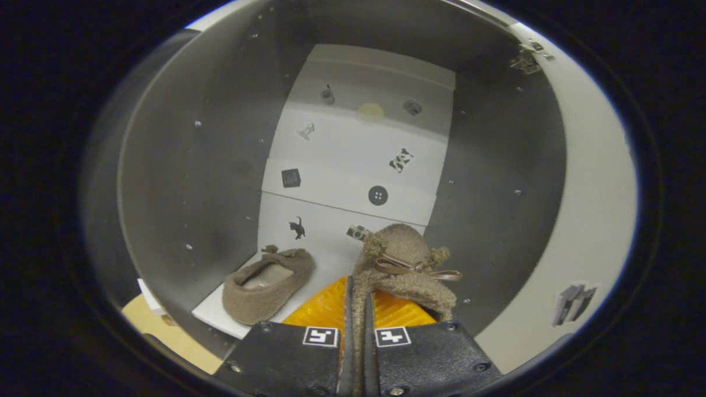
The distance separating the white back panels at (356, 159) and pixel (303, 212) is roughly 5.9 inches.
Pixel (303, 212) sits 13.6 inches from the camera.
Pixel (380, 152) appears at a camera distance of 12.9 inches.
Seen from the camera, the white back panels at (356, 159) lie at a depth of 13.0 inches.
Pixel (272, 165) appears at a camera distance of 13.0 inches.
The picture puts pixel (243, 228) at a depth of 11.4 inches.
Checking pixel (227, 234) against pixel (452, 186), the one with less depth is pixel (227, 234).
